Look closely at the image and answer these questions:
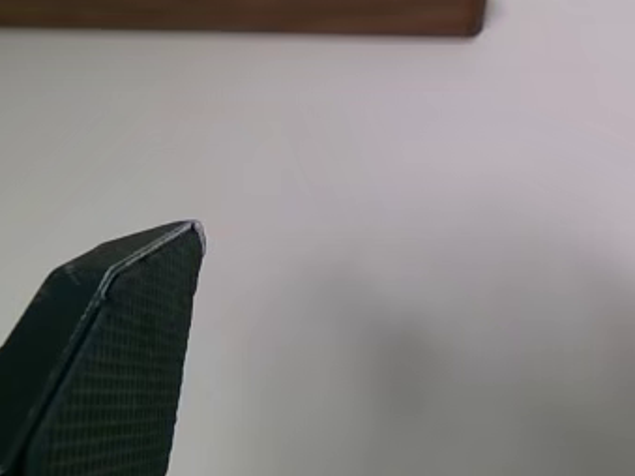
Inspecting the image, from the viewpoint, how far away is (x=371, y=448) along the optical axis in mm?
155

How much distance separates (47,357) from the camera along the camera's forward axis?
68 mm

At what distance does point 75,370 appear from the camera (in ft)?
0.223

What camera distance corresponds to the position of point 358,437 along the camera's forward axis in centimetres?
15.6

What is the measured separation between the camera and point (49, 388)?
65 mm

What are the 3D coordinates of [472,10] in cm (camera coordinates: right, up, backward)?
(5.4, 7.9, -24.9)

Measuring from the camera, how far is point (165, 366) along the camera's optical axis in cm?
9.1

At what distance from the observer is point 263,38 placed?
0.258 meters

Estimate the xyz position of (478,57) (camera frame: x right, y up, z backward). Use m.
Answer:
(0.055, 0.062, -0.247)

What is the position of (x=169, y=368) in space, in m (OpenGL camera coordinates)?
(-0.018, -0.016, -0.092)

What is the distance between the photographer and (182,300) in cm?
9.7

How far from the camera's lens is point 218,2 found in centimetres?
25.3
